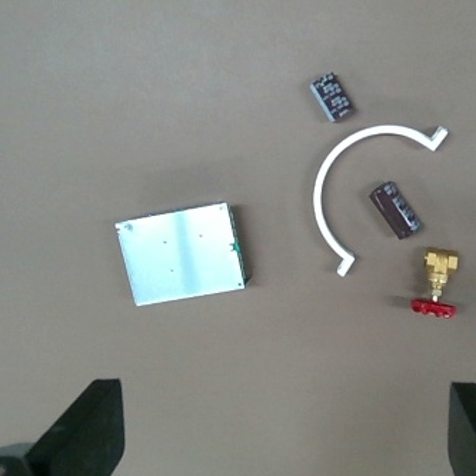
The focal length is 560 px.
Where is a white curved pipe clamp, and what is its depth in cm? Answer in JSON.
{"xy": [435, 140], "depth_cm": 59.8}
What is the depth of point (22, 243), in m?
0.67
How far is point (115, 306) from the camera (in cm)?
67.3
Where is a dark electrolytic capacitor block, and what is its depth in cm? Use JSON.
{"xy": [388, 197], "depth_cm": 60.7}
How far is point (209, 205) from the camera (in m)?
0.61
